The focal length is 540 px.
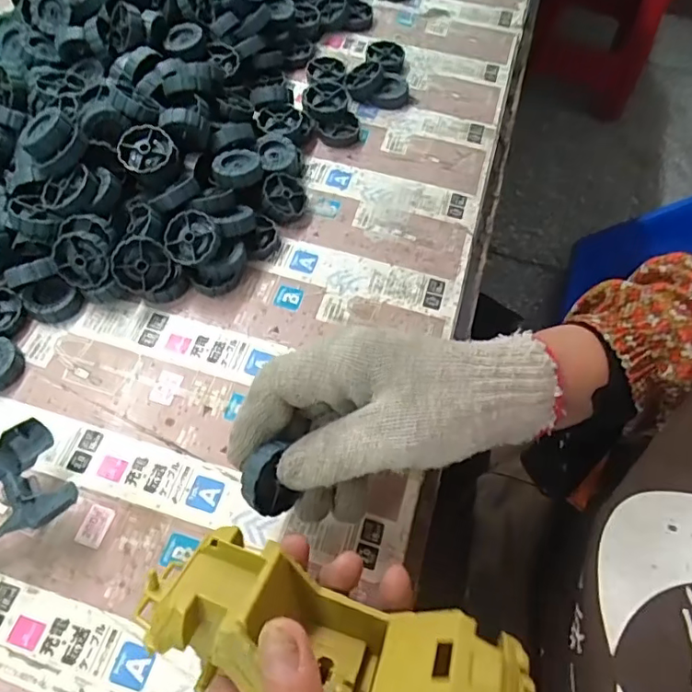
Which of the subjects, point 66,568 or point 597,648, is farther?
point 66,568

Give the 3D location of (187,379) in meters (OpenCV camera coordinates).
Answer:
(-0.111, 0.023, 0.379)

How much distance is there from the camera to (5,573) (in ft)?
1.03

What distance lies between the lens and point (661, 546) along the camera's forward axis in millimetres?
263

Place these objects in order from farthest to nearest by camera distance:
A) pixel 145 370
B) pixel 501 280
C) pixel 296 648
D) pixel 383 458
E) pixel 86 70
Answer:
1. pixel 501 280
2. pixel 86 70
3. pixel 145 370
4. pixel 383 458
5. pixel 296 648

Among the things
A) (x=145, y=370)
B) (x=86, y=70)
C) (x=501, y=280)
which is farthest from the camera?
(x=501, y=280)

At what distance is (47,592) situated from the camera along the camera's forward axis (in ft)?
1.02

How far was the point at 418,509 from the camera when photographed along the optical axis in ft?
1.16

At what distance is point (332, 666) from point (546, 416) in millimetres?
158

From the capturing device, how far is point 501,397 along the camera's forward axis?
0.874 feet

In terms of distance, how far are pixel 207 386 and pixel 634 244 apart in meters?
1.05

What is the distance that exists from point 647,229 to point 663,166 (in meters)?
0.38

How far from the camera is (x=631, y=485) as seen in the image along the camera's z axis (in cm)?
27.3

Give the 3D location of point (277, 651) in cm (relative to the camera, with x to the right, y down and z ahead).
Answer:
(-2.7, 11.7, 21.2)

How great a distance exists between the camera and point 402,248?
440 millimetres

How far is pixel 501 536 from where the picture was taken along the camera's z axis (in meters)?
0.39

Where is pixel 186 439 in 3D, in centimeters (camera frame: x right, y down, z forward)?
(-10.6, 6.1, 35.8)

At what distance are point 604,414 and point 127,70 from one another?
45.2 cm

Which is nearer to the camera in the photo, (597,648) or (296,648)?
(296,648)

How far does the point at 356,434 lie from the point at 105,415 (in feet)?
0.63

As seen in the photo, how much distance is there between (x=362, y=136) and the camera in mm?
493

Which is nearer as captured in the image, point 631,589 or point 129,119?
point 631,589

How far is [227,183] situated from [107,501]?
0.24 m
